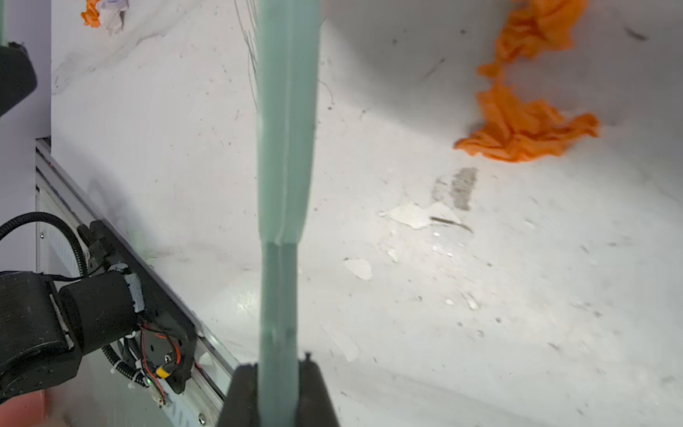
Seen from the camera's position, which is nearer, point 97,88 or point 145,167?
point 145,167

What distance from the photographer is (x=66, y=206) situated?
473mm

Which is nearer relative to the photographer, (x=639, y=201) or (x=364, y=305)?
(x=639, y=201)

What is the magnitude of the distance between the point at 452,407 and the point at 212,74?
0.765 ft

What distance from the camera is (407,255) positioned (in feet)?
0.68

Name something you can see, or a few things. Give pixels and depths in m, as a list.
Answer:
- paper scraps (528, 35): 0.153 m

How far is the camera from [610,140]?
0.507ft

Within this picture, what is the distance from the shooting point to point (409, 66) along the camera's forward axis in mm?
185

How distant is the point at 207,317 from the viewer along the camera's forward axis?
320 millimetres

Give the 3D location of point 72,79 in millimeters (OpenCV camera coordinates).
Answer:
(-315, -146, 400)

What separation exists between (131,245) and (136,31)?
0.648 feet

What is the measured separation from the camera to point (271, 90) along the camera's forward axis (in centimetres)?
6.9

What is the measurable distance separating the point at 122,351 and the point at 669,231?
48.0 cm

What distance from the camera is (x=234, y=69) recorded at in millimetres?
248

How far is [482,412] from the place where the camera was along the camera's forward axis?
8.05 inches

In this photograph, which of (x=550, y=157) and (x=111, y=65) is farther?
(x=111, y=65)

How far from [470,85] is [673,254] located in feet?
0.28

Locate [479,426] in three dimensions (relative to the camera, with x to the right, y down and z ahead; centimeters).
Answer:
(6.0, 8.9, 20.7)
